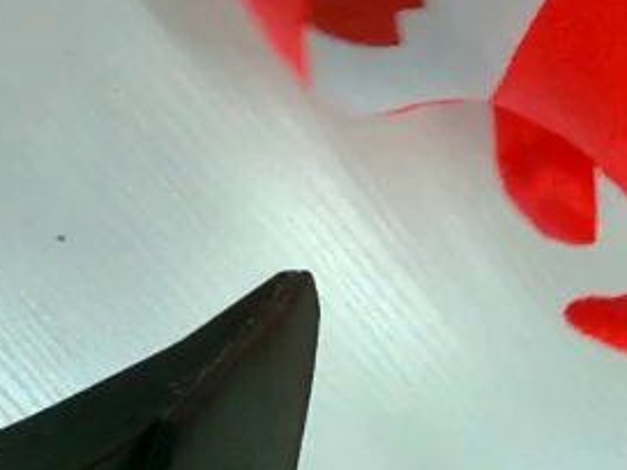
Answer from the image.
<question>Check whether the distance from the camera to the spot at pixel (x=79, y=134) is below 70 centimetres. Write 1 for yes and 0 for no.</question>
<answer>1</answer>
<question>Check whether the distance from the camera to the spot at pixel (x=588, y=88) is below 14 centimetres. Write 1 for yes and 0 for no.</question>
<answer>0</answer>
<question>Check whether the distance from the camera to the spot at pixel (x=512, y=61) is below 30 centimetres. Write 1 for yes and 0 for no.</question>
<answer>1</answer>
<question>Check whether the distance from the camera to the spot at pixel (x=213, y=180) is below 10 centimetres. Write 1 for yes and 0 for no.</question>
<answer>0</answer>
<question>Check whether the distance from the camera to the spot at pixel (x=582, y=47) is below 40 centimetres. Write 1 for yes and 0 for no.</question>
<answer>1</answer>
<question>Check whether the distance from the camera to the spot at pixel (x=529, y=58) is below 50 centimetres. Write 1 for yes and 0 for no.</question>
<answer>1</answer>
